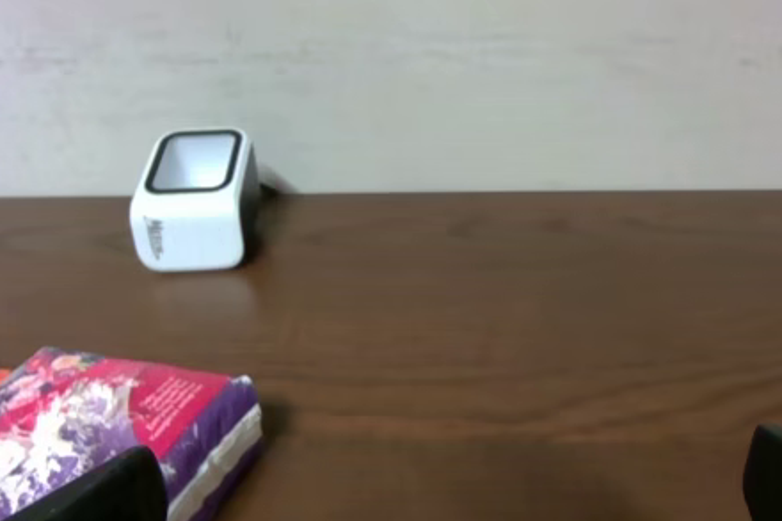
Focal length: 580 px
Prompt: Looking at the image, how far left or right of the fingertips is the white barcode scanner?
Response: Left 20.1 centimeters

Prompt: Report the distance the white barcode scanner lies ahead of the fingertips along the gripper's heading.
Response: 38.9 centimeters

